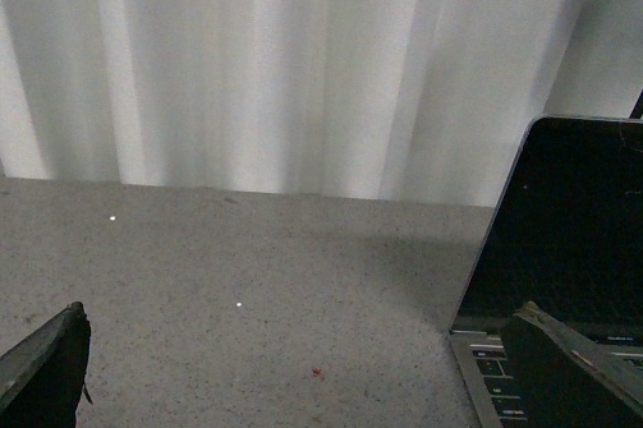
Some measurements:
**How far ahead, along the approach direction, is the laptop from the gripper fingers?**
0.225 metres.

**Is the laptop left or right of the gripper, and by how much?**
Right: 0.221 metres.

